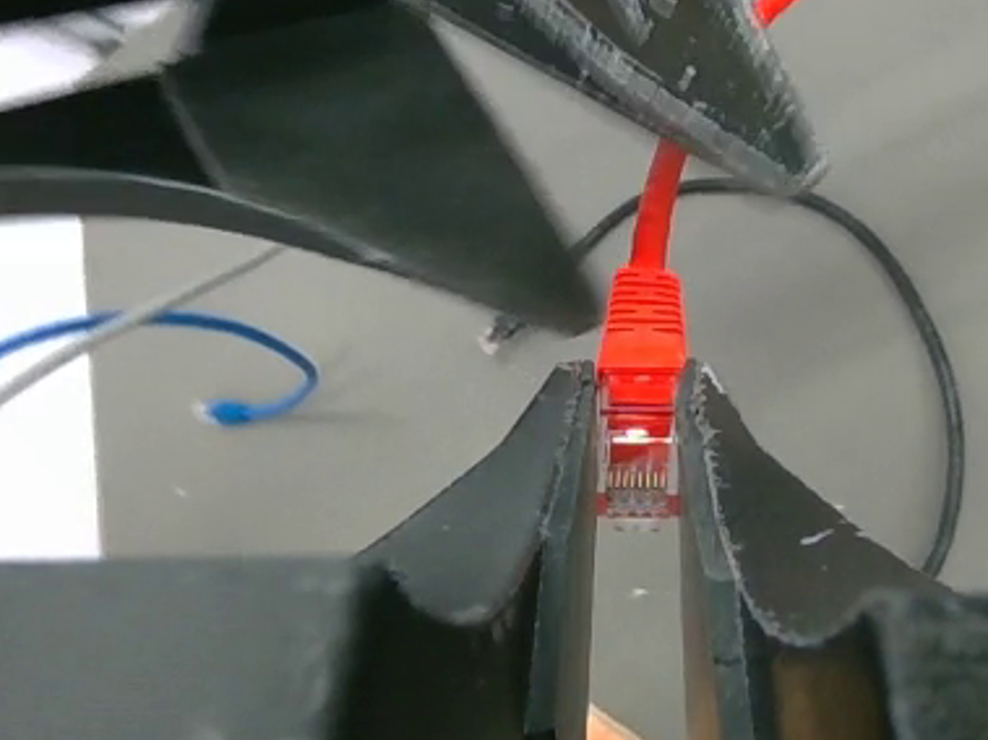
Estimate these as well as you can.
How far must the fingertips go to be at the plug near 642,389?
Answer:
About 0.4 cm straight-line.
